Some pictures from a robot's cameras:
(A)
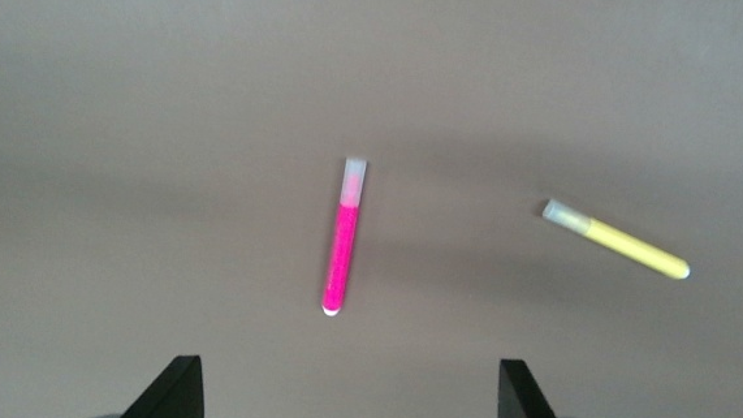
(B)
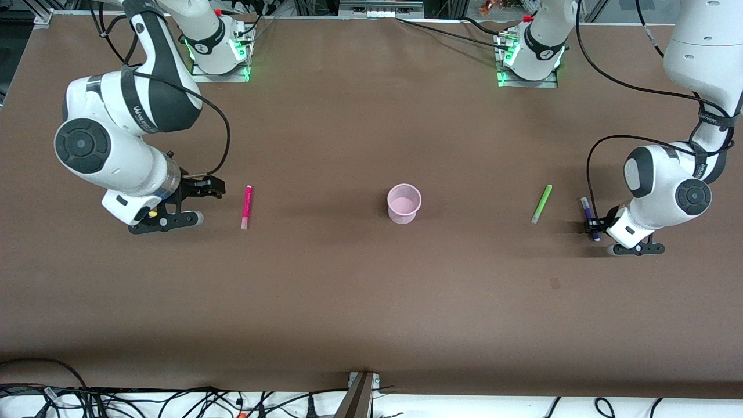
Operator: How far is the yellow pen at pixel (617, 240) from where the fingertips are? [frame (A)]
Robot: Approximately 0.306 m.
